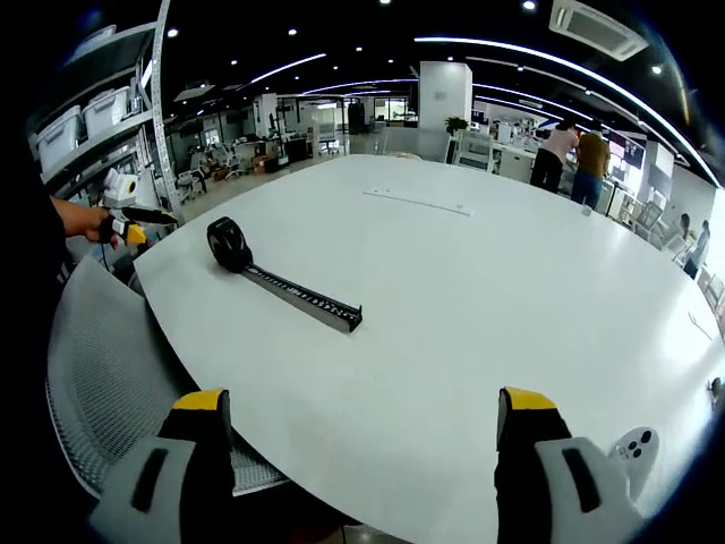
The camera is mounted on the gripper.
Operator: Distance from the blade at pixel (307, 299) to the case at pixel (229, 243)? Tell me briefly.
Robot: I get 17.5cm.
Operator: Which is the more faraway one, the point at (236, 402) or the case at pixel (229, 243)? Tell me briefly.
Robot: That would be the case at pixel (229, 243).
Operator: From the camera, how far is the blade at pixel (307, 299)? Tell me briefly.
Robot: Maybe 29.8cm.
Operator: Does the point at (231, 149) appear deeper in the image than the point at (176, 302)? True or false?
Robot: True
